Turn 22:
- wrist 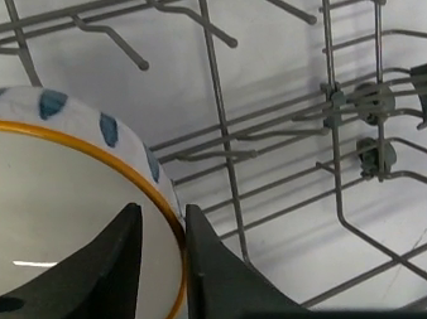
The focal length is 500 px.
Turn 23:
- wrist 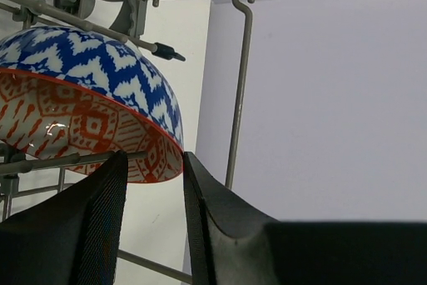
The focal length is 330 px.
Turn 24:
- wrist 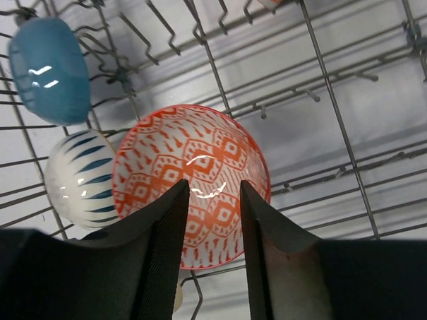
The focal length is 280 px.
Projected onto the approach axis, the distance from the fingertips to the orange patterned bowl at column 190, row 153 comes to 7 cm.
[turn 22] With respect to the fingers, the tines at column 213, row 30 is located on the right.
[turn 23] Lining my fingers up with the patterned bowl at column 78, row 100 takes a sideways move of 5 cm left.
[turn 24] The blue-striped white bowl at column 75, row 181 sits 18 cm from the gripper's fingertips.
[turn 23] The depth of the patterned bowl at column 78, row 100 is 21 cm.
